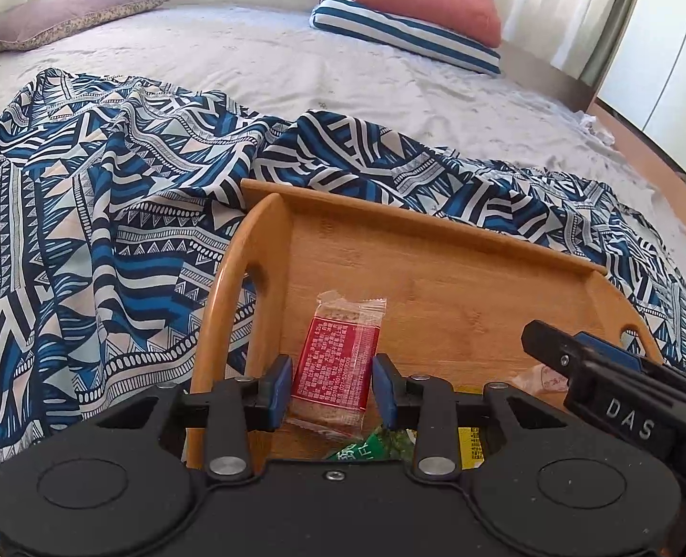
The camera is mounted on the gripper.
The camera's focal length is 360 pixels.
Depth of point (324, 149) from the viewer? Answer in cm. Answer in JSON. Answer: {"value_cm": 32.3}
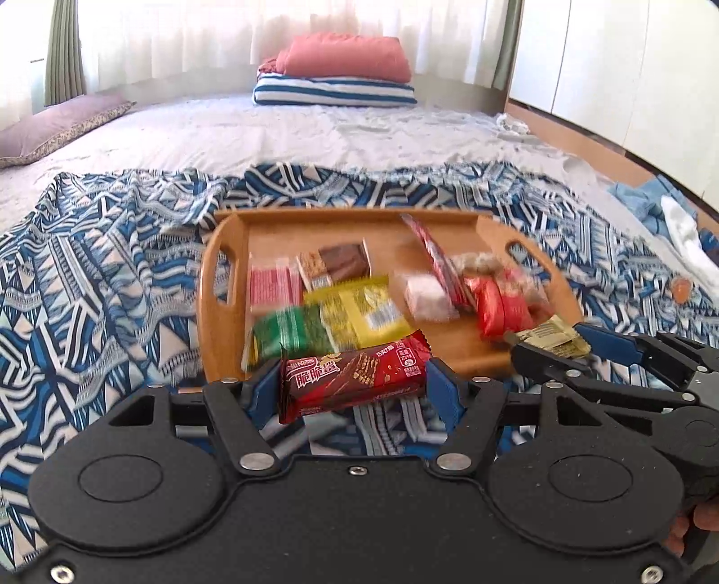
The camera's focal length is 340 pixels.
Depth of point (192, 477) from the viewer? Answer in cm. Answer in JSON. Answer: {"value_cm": 5.0}
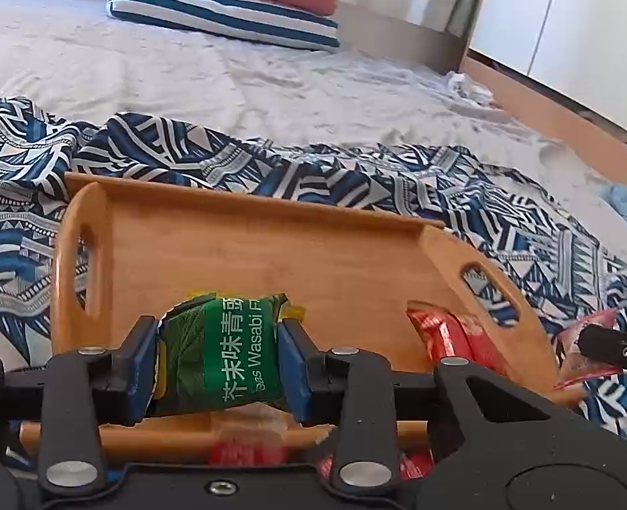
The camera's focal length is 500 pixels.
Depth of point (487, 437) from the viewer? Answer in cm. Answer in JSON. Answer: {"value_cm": 7.2}
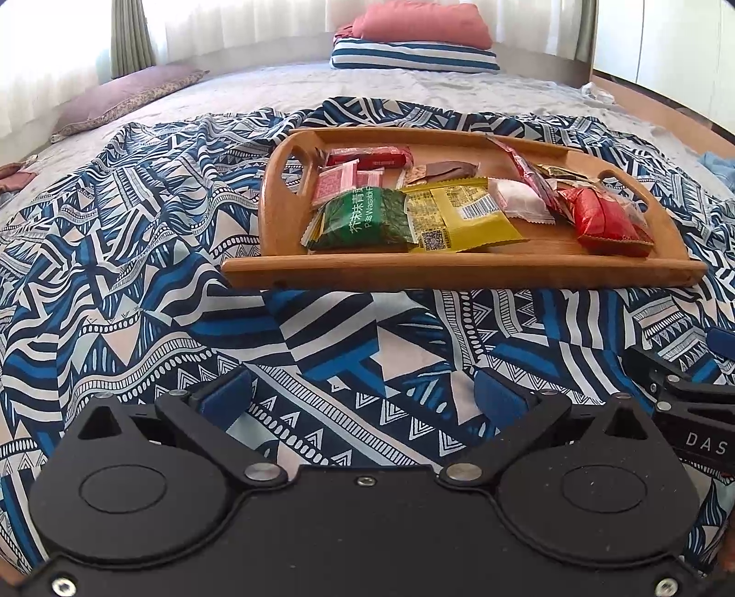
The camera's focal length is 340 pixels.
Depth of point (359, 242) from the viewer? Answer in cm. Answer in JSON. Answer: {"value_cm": 19.8}
